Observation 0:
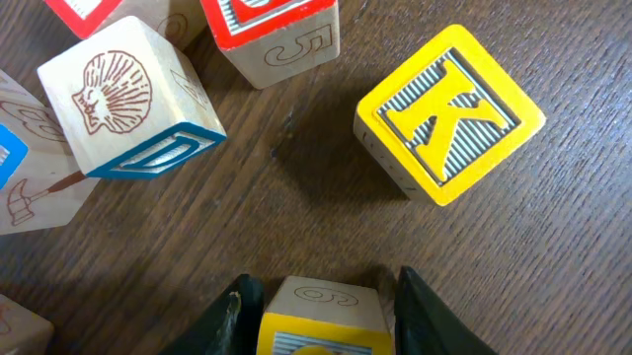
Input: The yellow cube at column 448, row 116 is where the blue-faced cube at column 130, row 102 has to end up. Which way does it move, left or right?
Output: right
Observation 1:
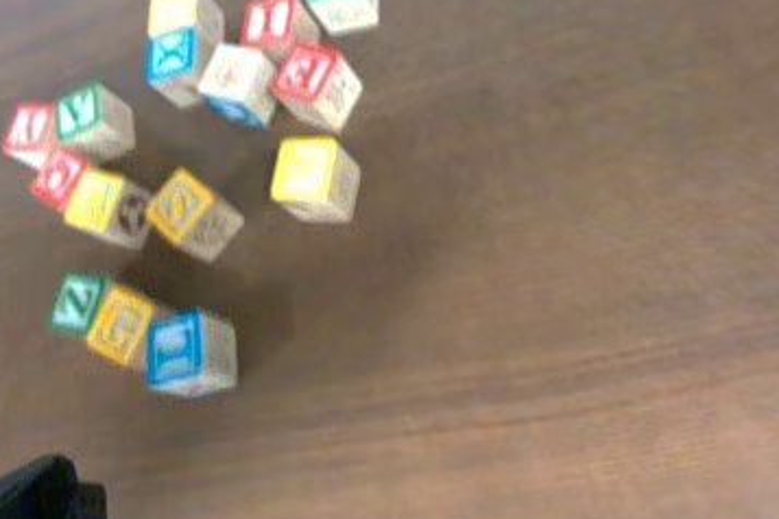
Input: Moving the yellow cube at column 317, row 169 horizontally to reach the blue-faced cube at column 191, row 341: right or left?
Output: left
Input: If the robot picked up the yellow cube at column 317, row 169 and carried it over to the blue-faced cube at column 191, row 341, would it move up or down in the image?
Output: down
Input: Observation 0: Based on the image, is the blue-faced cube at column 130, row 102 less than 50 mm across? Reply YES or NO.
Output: YES
